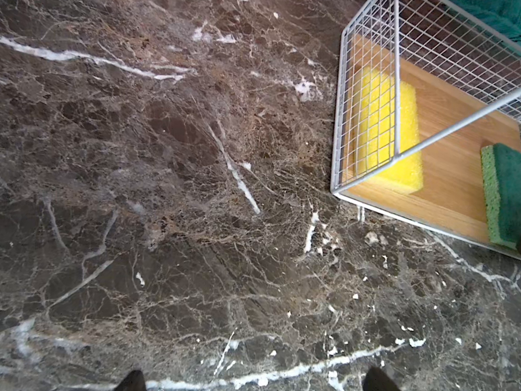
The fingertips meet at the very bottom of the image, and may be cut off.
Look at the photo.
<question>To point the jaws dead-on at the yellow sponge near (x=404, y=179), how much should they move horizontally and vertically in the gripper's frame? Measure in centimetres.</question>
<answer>right 14.9, then down 2.6</answer>
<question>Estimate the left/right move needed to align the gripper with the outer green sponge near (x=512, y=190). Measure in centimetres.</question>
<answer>right 30.4</answer>
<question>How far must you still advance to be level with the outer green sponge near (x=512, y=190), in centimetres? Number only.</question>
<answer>27.1</answer>
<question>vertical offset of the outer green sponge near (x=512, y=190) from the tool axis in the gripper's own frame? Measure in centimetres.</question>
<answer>down 5.9</answer>
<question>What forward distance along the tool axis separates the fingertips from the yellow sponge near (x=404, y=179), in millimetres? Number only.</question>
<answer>223</answer>
